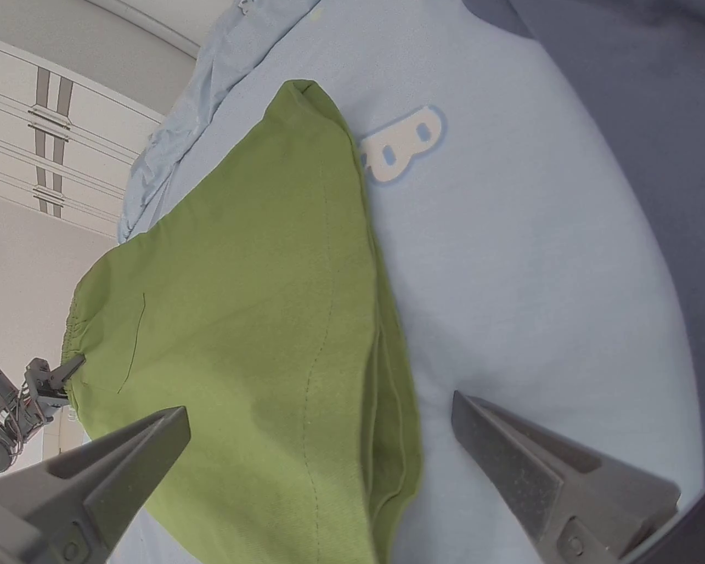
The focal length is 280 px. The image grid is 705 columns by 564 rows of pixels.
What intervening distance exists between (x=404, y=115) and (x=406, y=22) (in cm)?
8.9

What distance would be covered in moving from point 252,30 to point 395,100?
1.234ft

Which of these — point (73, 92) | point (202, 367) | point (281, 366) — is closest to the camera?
point (281, 366)

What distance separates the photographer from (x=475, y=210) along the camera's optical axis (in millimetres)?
93

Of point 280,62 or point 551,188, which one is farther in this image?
point 280,62

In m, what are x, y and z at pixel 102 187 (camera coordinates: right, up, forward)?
(-1.518, 0.579, 1.284)

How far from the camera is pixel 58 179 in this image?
113.0cm

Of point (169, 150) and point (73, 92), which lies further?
point (73, 92)

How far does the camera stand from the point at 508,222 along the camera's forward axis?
3.35 inches

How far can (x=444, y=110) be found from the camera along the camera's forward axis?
11.0cm

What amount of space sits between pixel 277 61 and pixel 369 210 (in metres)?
0.302

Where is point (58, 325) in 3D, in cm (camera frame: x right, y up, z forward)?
(-301.0, -49.0, 199.9)

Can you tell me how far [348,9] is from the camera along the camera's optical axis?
20.6 cm

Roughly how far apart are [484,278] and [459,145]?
5.4cm

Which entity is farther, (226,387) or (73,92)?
(73,92)

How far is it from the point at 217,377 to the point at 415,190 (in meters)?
0.126

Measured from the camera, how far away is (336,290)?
113mm

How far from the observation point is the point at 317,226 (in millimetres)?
131

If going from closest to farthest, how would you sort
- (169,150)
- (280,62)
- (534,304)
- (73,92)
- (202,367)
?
(534,304) < (202,367) < (280,62) < (169,150) < (73,92)

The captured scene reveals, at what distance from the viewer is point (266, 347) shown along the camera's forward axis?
0.399 ft

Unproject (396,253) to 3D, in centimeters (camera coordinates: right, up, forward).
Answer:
(1.7, 1.1, 11.0)

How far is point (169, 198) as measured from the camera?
1.501 feet

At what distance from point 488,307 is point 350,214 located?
66 millimetres
